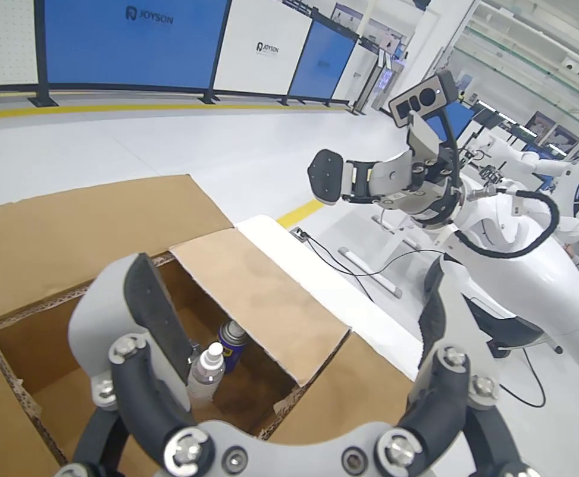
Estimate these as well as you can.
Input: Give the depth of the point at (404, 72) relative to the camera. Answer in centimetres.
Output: 626.1cm.
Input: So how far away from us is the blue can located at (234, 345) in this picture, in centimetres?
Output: 35.9cm.
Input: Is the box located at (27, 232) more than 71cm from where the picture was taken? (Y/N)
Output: N.
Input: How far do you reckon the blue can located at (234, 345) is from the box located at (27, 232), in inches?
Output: 10.2in.
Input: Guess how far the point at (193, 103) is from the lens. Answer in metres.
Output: 2.832m.
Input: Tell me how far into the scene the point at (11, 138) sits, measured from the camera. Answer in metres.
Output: 1.487m.
